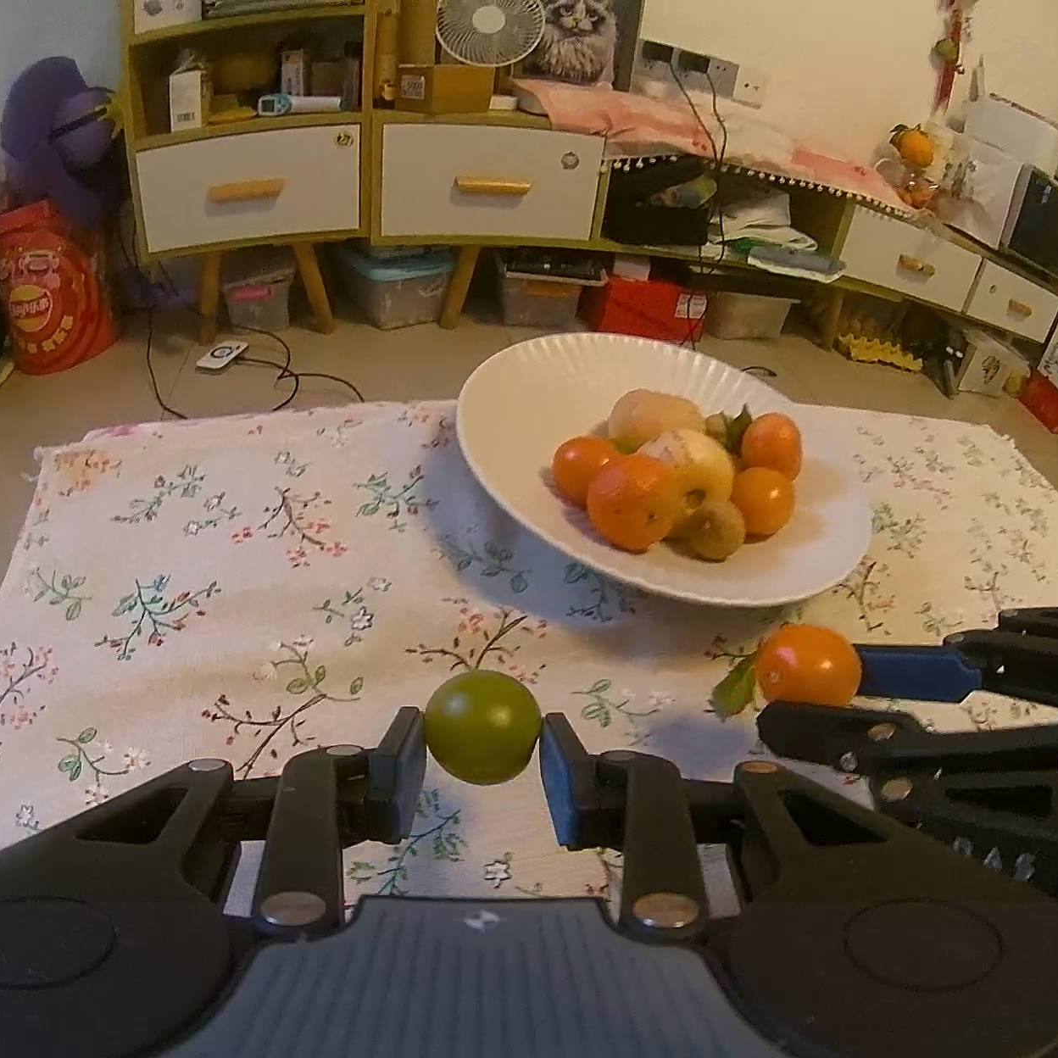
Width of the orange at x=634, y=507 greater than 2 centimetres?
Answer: Yes
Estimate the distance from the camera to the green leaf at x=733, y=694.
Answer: About 24.3 centimetres
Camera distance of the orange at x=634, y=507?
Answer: About 24.0 centimetres
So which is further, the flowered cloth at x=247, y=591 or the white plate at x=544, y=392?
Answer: The white plate
